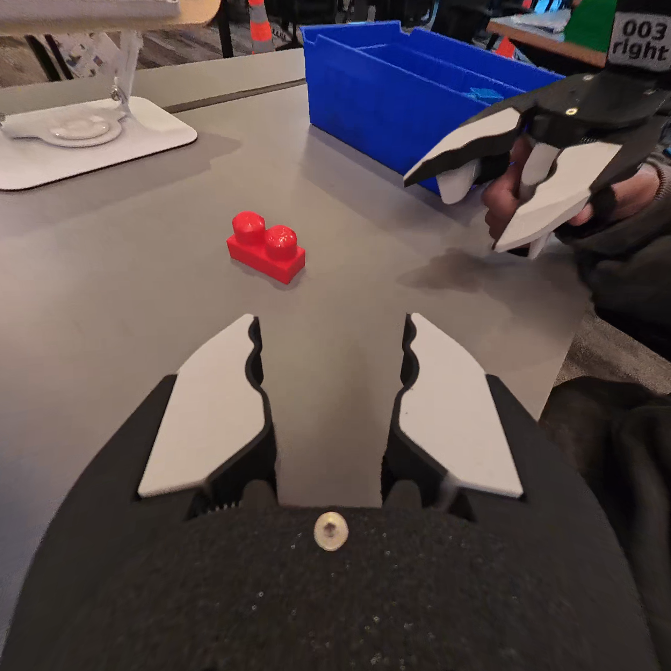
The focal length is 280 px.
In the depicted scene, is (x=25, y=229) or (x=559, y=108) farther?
(x=25, y=229)

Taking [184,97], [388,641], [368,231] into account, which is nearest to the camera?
[388,641]

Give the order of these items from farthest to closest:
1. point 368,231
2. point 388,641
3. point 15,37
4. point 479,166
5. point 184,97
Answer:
point 15,37, point 184,97, point 368,231, point 479,166, point 388,641

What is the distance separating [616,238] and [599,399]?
173 mm

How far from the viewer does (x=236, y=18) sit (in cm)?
349.9

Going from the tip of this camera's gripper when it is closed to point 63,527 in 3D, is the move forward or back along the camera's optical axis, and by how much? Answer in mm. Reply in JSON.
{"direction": "back", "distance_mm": 90}

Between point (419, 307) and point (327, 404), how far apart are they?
0.407 feet

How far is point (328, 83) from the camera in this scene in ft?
1.226

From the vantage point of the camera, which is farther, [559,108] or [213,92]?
[213,92]

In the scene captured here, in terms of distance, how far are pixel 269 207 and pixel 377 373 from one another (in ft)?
0.735

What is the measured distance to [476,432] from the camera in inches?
2.78

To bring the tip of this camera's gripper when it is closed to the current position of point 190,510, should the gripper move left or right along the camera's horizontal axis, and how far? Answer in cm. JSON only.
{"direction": "left", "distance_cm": 2.8}

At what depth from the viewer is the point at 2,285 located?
217mm

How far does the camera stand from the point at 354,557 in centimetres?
4.6

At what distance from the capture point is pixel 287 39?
2909mm

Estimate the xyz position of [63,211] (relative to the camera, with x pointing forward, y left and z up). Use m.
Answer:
(0.270, 0.261, 0.119)

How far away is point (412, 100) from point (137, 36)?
0.947 ft

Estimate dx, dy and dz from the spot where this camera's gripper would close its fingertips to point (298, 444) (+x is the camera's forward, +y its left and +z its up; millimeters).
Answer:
(34, 22, -78)

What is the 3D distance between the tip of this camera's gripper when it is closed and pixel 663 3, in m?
0.245

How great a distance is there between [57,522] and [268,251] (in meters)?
0.210

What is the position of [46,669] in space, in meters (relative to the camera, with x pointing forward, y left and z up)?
(0.036, 0.037, -0.043)

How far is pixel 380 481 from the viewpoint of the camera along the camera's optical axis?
0.558 ft

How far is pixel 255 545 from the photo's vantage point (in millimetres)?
47

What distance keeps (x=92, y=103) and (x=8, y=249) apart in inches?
11.56

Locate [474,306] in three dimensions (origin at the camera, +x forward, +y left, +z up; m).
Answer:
(0.261, -0.129, 0.027)

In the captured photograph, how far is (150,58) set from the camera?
246.2 cm
